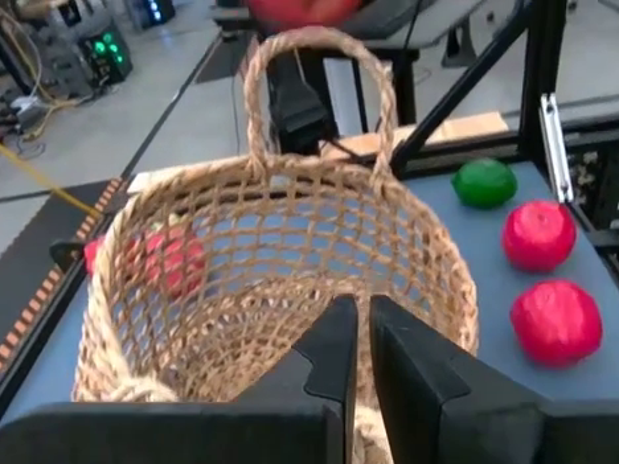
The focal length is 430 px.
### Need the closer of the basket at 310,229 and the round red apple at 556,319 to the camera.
The round red apple.

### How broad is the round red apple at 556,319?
7.5 cm.

